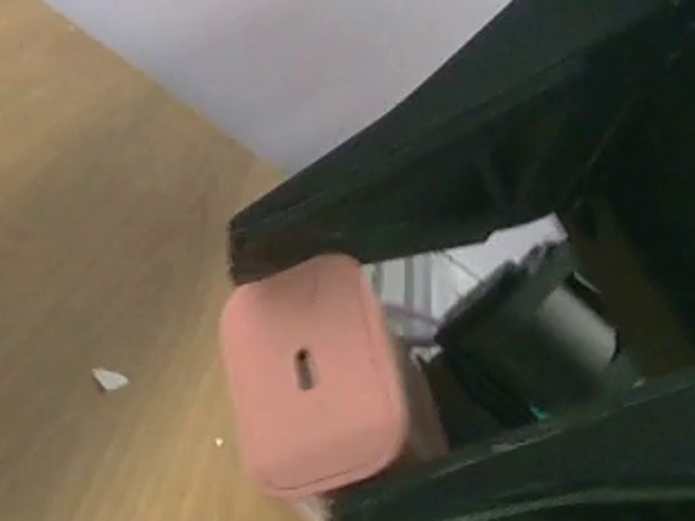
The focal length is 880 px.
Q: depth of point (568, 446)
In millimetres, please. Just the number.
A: 122
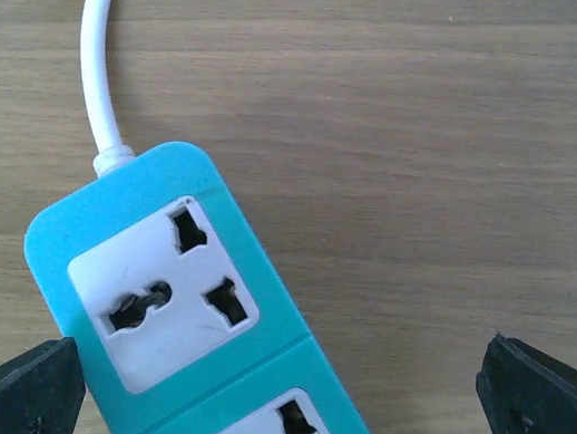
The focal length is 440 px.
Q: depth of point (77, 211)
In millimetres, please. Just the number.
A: 99
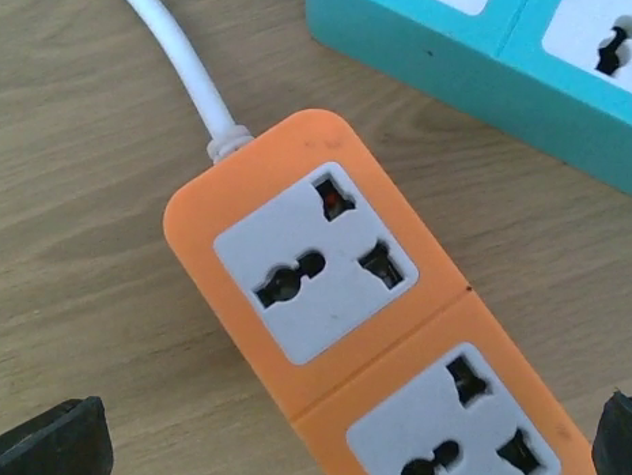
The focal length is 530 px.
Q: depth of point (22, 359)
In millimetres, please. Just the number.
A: 146
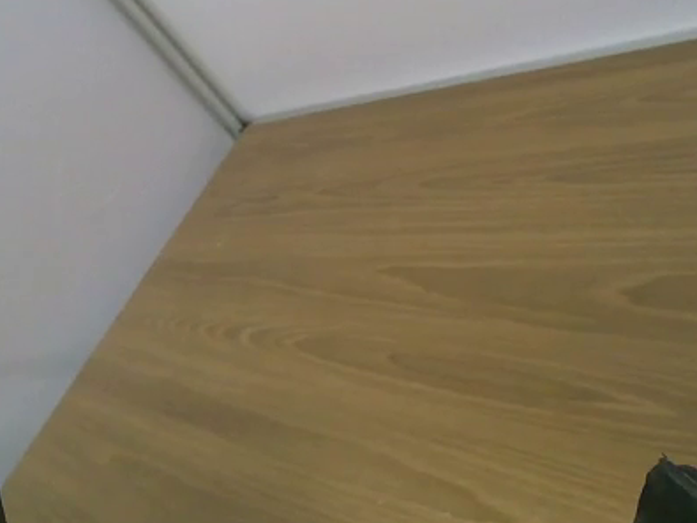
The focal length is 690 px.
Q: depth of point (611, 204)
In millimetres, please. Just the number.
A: 455
